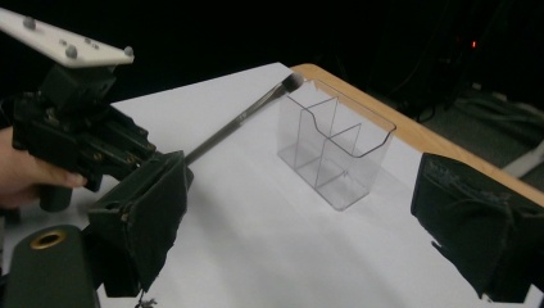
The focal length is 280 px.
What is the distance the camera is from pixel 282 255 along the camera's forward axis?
284mm

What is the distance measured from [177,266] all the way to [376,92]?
174.7cm

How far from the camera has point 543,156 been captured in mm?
1340

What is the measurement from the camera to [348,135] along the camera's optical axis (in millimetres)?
321

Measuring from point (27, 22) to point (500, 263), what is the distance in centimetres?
26.8

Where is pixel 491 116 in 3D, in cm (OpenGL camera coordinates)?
(134.0, 22.8, -168.1)

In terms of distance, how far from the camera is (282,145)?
377mm

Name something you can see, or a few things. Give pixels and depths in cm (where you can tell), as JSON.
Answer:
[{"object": "box", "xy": [334, 145], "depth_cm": 28.7}, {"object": "rod", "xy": [238, 126]}]

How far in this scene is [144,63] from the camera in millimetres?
977

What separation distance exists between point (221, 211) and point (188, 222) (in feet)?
0.13

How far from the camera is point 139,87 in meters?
1.02

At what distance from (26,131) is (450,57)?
1.91 metres

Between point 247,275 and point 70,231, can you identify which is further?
point 247,275

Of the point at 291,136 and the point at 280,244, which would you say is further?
the point at 291,136

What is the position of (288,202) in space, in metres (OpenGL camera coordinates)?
(0.021, -0.059, -0.338)

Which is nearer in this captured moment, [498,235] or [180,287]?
[498,235]

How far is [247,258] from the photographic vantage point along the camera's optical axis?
282 millimetres

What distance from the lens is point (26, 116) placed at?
19.8 cm
